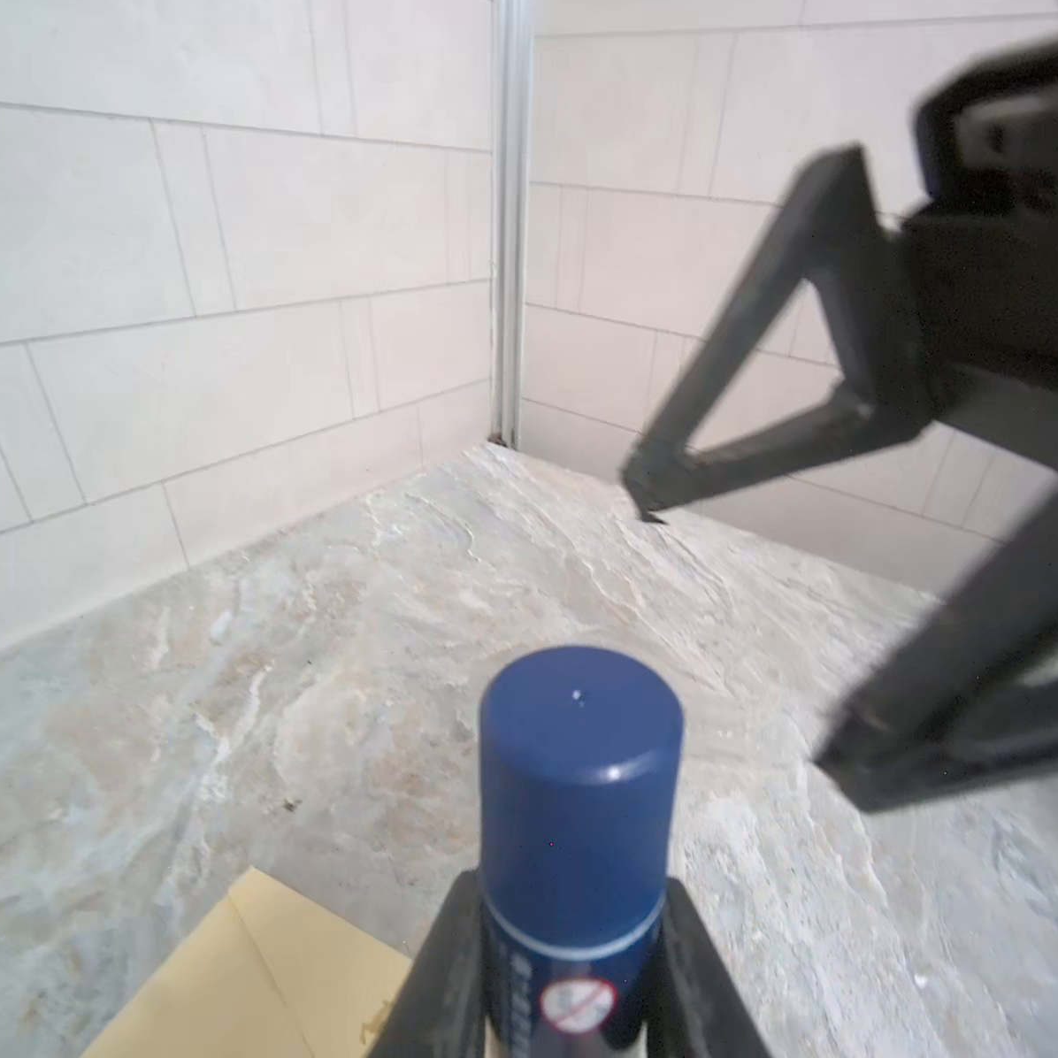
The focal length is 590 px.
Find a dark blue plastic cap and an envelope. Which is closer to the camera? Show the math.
Dark blue plastic cap: pixel (582, 724), depth ≈ 7.0 cm
Envelope: pixel (276, 982), depth ≈ 28.0 cm
Comparison: 7.0 < 28.0
Closer: dark blue plastic cap
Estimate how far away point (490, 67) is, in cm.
67.2
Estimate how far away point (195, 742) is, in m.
0.391
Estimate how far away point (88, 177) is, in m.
0.430
